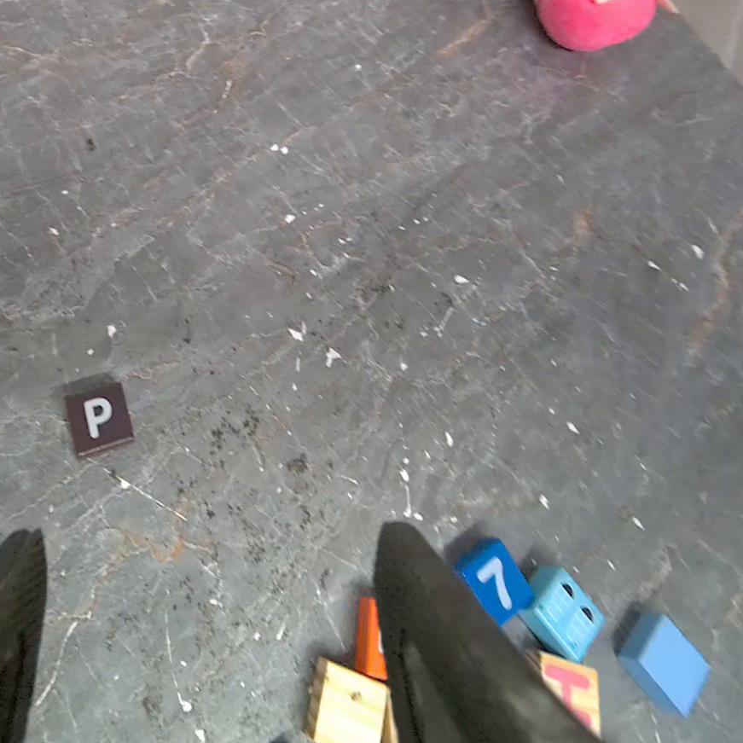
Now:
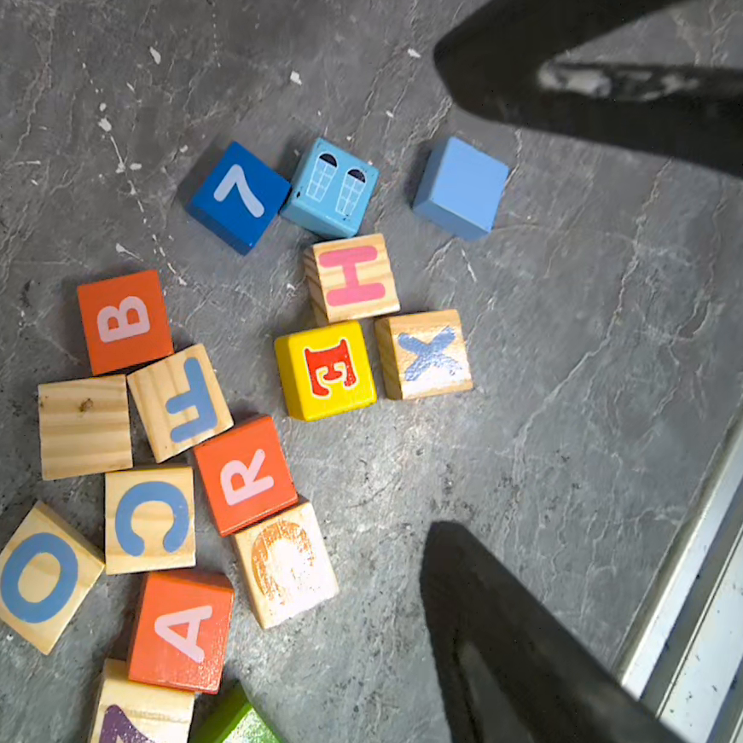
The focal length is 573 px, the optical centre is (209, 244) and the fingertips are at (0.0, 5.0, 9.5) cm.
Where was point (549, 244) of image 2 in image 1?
out of view
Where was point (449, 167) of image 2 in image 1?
[660, 641]
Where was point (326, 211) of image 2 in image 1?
[559, 631]
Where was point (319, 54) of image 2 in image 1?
[565, 490]
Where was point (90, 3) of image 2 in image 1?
[414, 383]
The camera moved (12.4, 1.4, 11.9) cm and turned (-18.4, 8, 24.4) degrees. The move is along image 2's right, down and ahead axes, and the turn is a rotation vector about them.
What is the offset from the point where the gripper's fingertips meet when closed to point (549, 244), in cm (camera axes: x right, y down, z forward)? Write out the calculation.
In image 1: out of view, so can't triangulate
Depth by eye ≈ 25.4 cm
Right of the camera = (x - centre x) × depth / focal length = (549 - 209) × 25.4 / 573 = 15.1 cm
Down from the camera = (y - centre y) × depth / focal length = (244 - 244) × 25.4 / 573 = 0.0 cm
From the fingertips = (right, down, depth) - fingertips = (15.1, 0.0, 25.4) - (0.0, 5.0, 9.5) = (15.1, -5.0, 15.9) cm
Would the fingertips close on that exact spot? no
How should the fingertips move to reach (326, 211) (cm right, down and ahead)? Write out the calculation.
In image 1: (559, 631)
Lens distortion: small
With the camera's turn undone = (559, 631) rotated by (18.4, -8, -24.4) degrees = (499, 265)
Disparity in x = 499 - 326 = 173 px
Pixels from centre = 499 - 209 = 290 px
Depth = (focal length × move right - pixels from centre × move ahead) / disparity = (573 × 12.4 - 290 × 11.9) / 173 = (7105.2 - 3451) / 173 = 3654.2 / 173 = 21.1 cm
Right of the camera = (x - centre x) × depth / focal length = (326 - 209) × 21.1 / 573 = 4.3 cm
Down from the camera = (y - centre y) × depth / focal length = (211 - 244) × 21.1 / 573 = -1.2 cm
From the fingertips = (right, down, depth) - fingertips = (4.3, -1.2, 21.1) - (0.0, 5.0, 9.5) = (4.3, -6.2, 11.6) cm
Would the fingertips close on that exact spot? no
